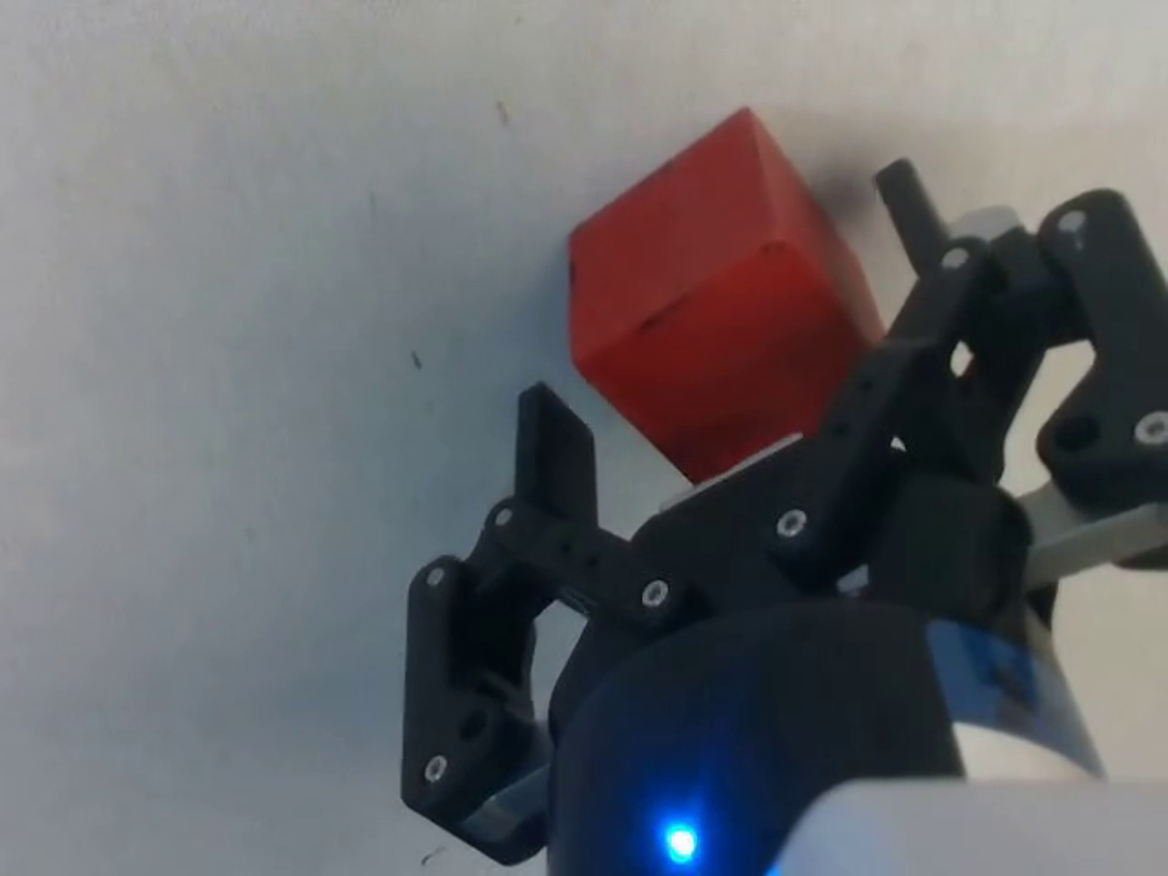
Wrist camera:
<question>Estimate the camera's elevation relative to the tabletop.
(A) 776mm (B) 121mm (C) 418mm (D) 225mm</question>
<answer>(D)</answer>
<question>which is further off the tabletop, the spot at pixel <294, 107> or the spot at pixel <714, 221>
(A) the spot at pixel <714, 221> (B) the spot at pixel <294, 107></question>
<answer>(A)</answer>
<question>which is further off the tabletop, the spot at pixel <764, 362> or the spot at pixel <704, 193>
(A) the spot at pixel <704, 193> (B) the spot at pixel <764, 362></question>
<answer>(B)</answer>
